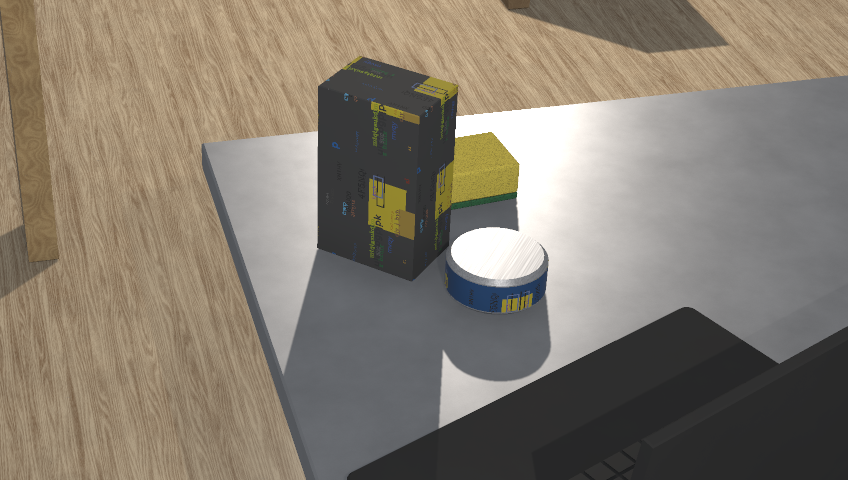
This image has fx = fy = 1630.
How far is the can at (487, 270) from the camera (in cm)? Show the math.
Real size ≈ 8.2 cm
Opposite edges: (445, 266), (546, 276)
Size in pixels = √((546 - 445)² + (276 - 266)²) = 101 px
Distance from the camera = focal length × real size / size in pixels = 1630 × 8.2 / 101 = 132.3 cm
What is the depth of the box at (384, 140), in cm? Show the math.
Real size ≈ 17.2 cm
Opposite edges: (377, 269), (389, 64)
Size in pixels = √((389 - 377)² + (269 - 64)²) = 205 px
Distance from the camera = focal length × real size / size in pixels = 1630 × 17.2 / 205 = 136.8 cm
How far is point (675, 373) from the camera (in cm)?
125.6
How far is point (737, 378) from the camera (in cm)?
125.3
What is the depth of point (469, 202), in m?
1.463
